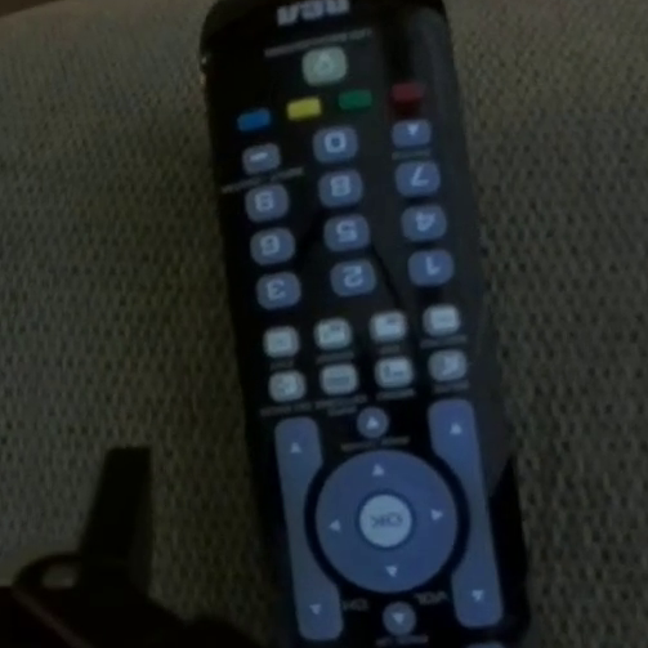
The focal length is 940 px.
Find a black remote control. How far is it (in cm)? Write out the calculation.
Location: (349, 211)
Edge pixels: (237, 354), (486, 315)
Apparent size = sqrt((486 - 237)^2 + (354 - 315)^2) = 252 px
Actual size: about 4.7 cm
Distance from the camera = focal length * actual size / apparent size = 940 * 4.7 / 252 = 17.5 cm
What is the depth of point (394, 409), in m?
0.173
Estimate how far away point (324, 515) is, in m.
0.173
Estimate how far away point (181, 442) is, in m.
0.203
